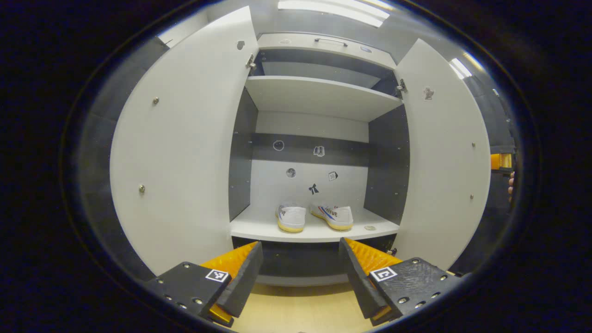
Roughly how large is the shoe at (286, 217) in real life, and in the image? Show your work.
Real span ≈ 7.9 cm
Opposite edges: (275, 216), (304, 219)
Span in the image = √((304 − 275)² + (219 − 216)²) = 29 px
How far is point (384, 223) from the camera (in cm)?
41.8
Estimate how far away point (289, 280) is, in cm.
35.4
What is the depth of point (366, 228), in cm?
39.8
